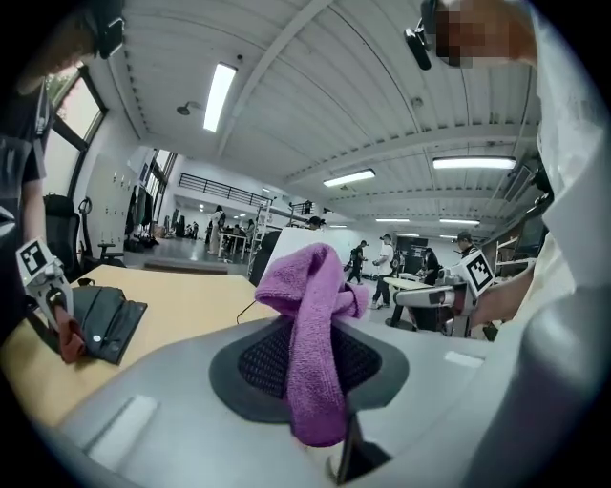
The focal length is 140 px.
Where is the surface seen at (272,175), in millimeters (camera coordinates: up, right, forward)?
(1905, -895, 3727)

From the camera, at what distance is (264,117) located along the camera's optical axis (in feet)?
5.732

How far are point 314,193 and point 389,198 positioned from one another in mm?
2267

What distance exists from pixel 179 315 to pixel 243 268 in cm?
338.3

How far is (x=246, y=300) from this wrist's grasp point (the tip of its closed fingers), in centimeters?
63.4

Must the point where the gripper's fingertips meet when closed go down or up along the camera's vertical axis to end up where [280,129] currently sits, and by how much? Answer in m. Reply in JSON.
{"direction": "up", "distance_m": 1.970}

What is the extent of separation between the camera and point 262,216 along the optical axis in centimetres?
366.0

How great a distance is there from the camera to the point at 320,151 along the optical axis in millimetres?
2459

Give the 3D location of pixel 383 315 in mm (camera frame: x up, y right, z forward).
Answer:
(-1339, 1478, 2361)

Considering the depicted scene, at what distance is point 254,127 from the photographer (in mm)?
1970

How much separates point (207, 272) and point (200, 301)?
2.796 meters

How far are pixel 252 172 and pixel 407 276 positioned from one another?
5.018m

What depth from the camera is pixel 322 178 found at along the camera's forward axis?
139.79 inches

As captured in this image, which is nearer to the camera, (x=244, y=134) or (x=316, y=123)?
(x=316, y=123)

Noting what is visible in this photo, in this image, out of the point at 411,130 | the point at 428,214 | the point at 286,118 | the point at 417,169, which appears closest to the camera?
the point at 411,130

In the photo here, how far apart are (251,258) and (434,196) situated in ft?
15.707

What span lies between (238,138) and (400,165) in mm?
3160

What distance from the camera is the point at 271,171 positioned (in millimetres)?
3604

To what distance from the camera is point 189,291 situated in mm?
555

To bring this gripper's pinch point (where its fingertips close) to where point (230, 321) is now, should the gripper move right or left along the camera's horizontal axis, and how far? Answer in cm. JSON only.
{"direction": "left", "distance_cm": 26.8}

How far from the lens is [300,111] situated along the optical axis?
1.576 m

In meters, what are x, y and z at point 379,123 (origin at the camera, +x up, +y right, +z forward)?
(1.653, 1.017, 1.488)

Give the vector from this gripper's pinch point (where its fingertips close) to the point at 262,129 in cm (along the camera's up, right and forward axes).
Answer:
(202.4, -73.7, 190.8)

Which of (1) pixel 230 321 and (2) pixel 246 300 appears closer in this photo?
(1) pixel 230 321

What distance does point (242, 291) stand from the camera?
2.432 feet

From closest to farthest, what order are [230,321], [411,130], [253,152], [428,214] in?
1. [230,321]
2. [411,130]
3. [253,152]
4. [428,214]

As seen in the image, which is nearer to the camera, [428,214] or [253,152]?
[253,152]
